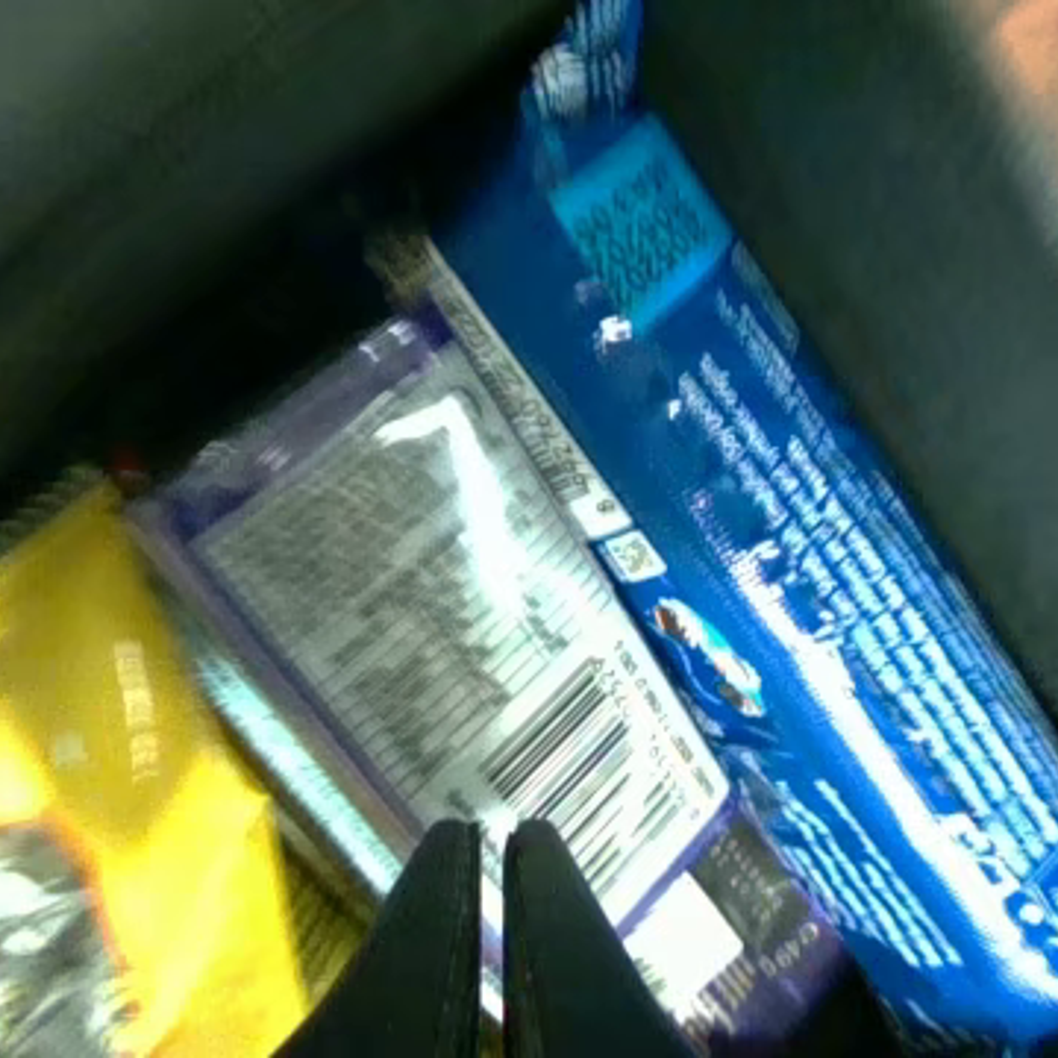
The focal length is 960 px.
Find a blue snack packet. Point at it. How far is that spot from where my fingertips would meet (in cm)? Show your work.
Where the fingertips would meet: at (477, 869), depth ~ 9.5 cm
Blue snack packet: at (868, 715), depth ~ 12.0 cm
Ahead = object depth - fingertip depth = 12.0 - 9.5 = 2.5 cm
Right of the fingertips ~ 4.9 cm
Down from the fingertips ~ -1.0 cm
Distance = sqrt(ahead**2 + right**2 + down**2) = sqrt(2.5**2 + 4.9**2 + (-1.0)**2) = 5.6 cm
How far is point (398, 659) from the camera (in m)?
0.099
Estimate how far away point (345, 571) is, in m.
0.096
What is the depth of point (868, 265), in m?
0.102
